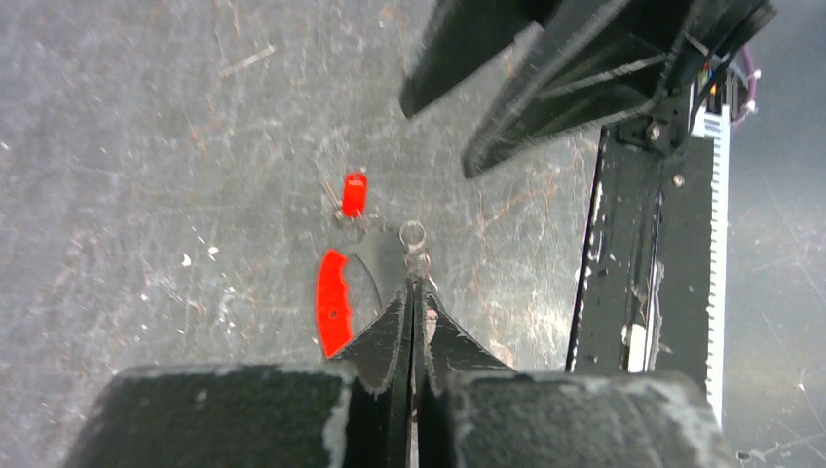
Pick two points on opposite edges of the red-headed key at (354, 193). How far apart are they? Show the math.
Physical size ≈ 4.9 cm
Endpoints: (351, 219), (358, 171)
Apparent size = √((358 - 351)² + (219 - 171)²) = 49 px
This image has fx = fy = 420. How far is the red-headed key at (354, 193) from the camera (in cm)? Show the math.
Depth = focal length × physical size / apparent size = 420 × 4.9 / 49 = 42.0 cm
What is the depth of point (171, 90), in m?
0.444
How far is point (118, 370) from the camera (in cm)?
34.7
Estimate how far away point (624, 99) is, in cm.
16.3
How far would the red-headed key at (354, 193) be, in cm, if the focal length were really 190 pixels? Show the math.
Depth = focal length × physical size / apparent size = 190 × 4.9 / 49 = 19.0 cm
